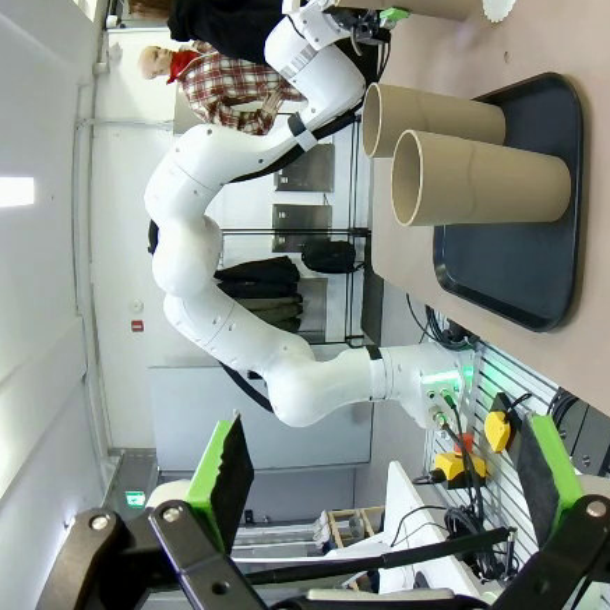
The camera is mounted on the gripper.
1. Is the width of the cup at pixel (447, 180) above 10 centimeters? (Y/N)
N.
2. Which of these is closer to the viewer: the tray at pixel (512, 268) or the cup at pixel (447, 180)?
The cup.
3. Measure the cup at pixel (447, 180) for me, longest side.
Around 6.8 inches.
